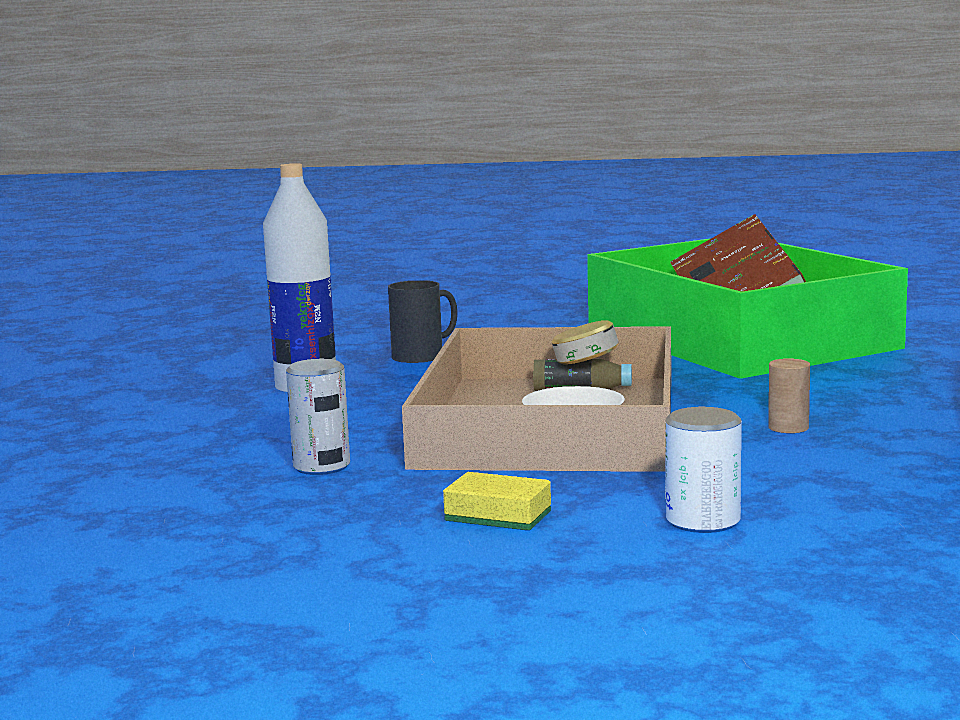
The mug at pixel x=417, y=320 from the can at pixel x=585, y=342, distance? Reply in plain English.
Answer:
I get 35 cm.
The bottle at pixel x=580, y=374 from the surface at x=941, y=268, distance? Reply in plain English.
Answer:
I get 110 cm.
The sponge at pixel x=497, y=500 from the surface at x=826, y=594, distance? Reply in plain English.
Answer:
I get 34 cm.
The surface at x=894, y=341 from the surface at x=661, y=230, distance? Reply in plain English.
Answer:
I get 122 cm.
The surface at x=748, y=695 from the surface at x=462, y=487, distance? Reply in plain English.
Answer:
I get 46 cm.
